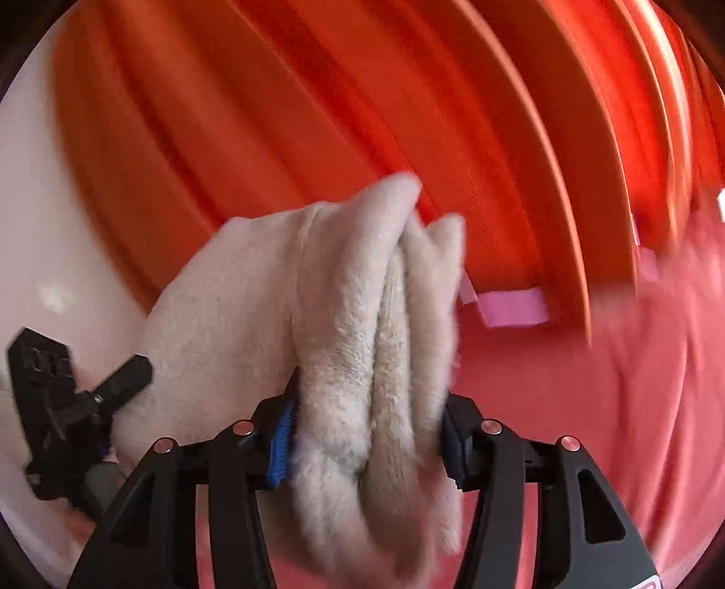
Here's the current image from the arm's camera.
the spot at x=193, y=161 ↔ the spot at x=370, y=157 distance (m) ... 0.340
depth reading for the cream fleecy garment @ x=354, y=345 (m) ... 0.100
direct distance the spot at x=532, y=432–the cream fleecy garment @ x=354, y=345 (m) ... 0.277
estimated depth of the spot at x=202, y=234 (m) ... 0.468
